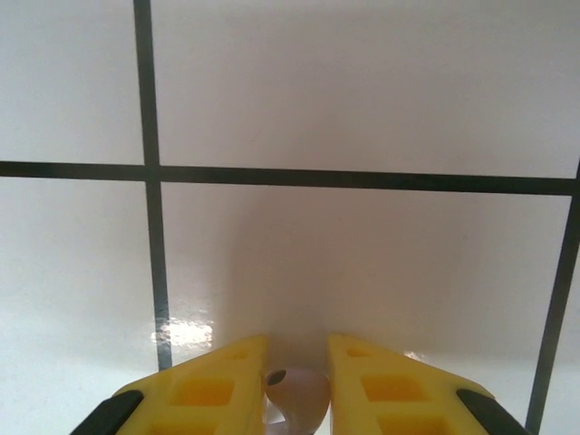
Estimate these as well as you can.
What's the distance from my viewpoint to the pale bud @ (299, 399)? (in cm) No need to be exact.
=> 9cm.
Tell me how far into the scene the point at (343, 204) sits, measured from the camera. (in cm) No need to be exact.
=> I'd estimate 8cm.
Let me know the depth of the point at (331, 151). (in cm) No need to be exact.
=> The depth is 8cm.
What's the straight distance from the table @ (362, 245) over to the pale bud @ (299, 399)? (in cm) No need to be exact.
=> 4cm
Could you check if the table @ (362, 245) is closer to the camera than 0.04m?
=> no
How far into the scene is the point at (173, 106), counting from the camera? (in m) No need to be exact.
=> The point at (173, 106) sits about 0.08m away.
